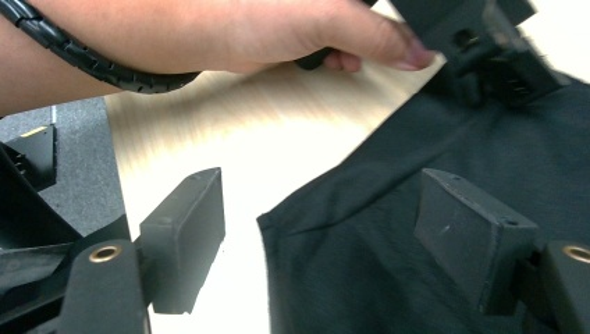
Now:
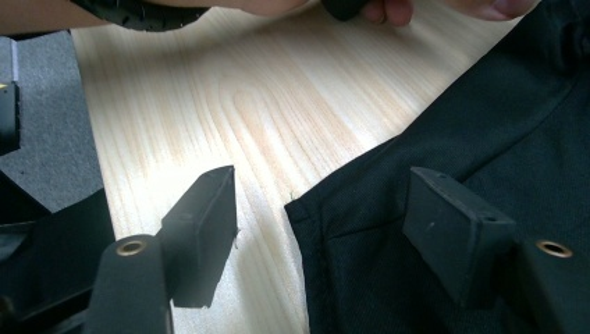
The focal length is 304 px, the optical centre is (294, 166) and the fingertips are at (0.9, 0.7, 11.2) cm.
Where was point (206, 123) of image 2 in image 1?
[202, 157]
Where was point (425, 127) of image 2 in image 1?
[361, 152]
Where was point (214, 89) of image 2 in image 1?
[208, 131]
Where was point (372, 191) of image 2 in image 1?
[319, 203]
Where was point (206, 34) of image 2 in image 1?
[204, 87]
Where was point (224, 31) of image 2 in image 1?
[218, 84]
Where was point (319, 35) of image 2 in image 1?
[291, 82]
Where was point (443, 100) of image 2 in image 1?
[379, 131]
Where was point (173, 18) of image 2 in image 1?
[174, 83]
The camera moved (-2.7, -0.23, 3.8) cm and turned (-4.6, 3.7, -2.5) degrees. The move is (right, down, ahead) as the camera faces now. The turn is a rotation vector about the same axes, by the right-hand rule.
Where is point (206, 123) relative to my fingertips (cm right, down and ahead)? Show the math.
Same point in image 1: (202, 157)
Lens distortion: small
With the camera's turn undone = (202, 157) rotated by (4.6, -3.7, 2.5) degrees = (180, 127)
Disparity in x = 180 - 206 = -26 px
Pixels from centre = 180 - 294 = -114 px
Depth = (focal length × move right - pixels from centre × move ahead) / disparity = (304 × (-2.7) - (-114) × 3.8) / (-26) = (-820.8 - (-433.2)) / (-26) = -387.6 / (-26) = 14.9 cm
Right of the camera = (x - centre x) × depth / focal length = (206 - 294) × 14.9 / 304 = -4.3 cm
Down from the camera = (y - centre y) × depth / focal length = (123 - 166) × 14.9 / 304 = -2.1 cm
Offset = (right, down, depth) - fingertips = (-4.3, -2.1, 14.9) - (0.9, 0.7, 11.2) = (-5.2, -2.8, 3.7) cm
Is that point where the fingertips would close? no
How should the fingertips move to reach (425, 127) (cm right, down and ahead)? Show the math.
Same point in image 1: (361, 152)
Lens distortion: small
With the camera's turn undone = (361, 152) rotated by (4.6, -3.7, 2.5) degrees = (342, 130)
Disparity in x = 342 - 425 = -83 px
Pixels from centre = 342 - 294 = 48 px
Depth = (focal length × move right - pixels from centre × move ahead) / disparity = (304 × (-2.7) - 48 × 3.8) / (-83) = (-820.8 - 182.4) / (-83) = -1003.2 / (-83) = 12.1 cm
Right of the camera = (x - centre x) × depth / focal length = (425 - 294) × 12.1 / 304 = 5.2 cm
Down from the camera = (y - centre y) × depth / focal length = (127 - 166) × 12.1 / 304 = -1.6 cm
Offset = (right, down, depth) - fingertips = (5.2, -1.6, 12.1) - (0.9, 0.7, 11.2) = (4.3, -2.3, 0.9) cm
Is that point where the fingertips would close? no
